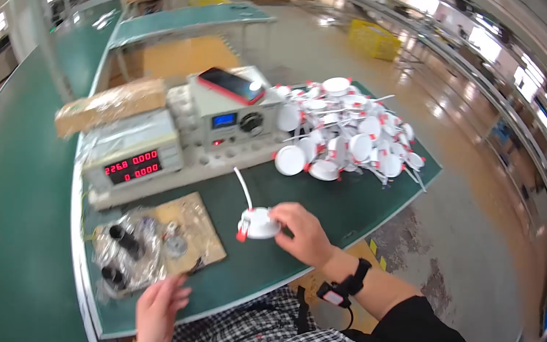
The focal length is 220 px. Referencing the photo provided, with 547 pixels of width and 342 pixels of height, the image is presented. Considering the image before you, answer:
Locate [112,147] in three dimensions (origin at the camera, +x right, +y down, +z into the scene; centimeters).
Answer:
(-31.5, -4.4, 35.3)

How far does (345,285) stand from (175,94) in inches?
28.03

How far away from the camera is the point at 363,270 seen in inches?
13.63

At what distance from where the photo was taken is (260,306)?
0.485 m

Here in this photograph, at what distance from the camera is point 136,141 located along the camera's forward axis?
37.4cm

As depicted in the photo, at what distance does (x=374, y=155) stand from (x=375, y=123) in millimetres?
94

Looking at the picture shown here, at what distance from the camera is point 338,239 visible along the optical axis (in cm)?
48.6

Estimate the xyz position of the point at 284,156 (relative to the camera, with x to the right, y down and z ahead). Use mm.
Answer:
(29, -38, 569)

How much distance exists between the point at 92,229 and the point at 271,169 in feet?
1.585

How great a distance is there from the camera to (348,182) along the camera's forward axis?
0.573m

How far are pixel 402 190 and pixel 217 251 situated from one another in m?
0.564

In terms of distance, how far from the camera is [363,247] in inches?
49.41

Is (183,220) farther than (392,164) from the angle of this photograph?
No

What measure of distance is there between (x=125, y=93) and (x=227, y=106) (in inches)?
9.60

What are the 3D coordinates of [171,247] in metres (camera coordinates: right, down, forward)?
(-0.202, 0.157, 0.400)

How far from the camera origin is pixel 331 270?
35.6 centimetres

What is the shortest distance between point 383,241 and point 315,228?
124.2cm

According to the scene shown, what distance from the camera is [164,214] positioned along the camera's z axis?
0.443 m

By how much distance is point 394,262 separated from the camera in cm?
124.1

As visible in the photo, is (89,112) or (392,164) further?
(392,164)
